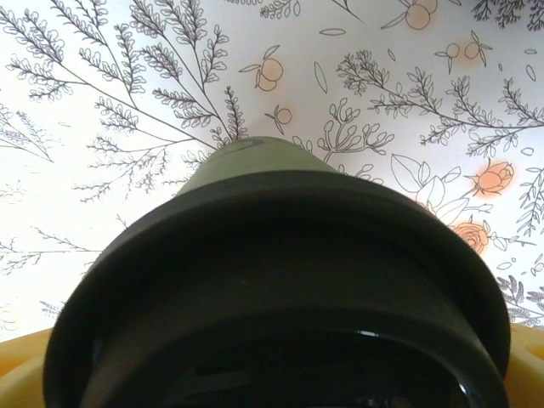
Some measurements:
distance camera to point (125, 378) = 1.9 inches
distance camera to point (446, 88) = 6.0 inches
distance camera to point (450, 87) = 6.0 inches
distance camera to point (262, 117) = 5.9 inches
distance camera to point (516, 188) = 7.0 inches
